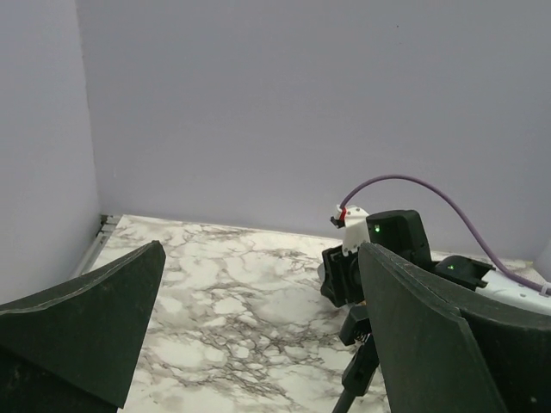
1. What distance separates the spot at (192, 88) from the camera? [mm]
About 662 mm
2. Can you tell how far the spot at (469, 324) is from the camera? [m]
About 0.067 m
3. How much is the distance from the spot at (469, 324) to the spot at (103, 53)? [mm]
About 730 mm
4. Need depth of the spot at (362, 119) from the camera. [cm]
About 71.7 cm
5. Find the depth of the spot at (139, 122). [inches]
About 27.2 in
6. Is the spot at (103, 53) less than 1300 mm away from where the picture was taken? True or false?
True
